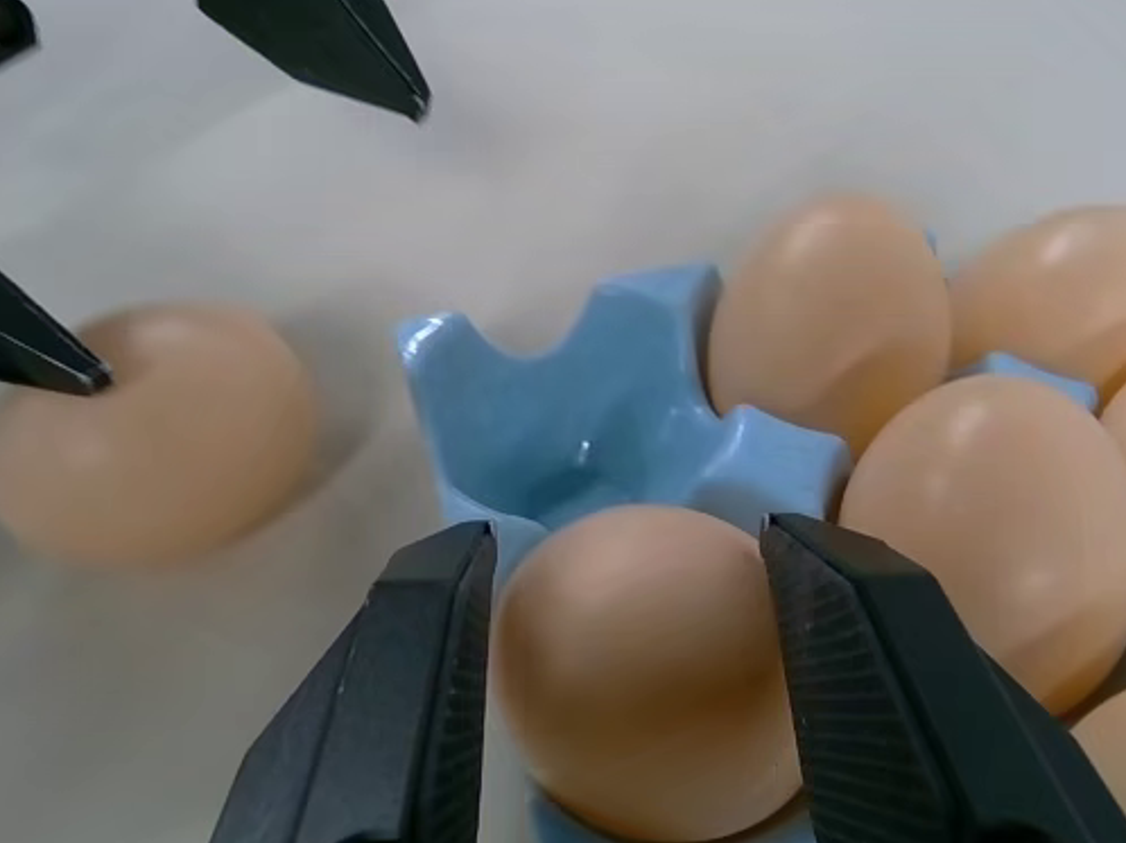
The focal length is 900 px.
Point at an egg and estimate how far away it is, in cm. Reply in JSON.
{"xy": [638, 685], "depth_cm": 8.9}
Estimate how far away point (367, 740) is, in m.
0.063
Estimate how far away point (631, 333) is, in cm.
14.9
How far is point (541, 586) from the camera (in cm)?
9.8
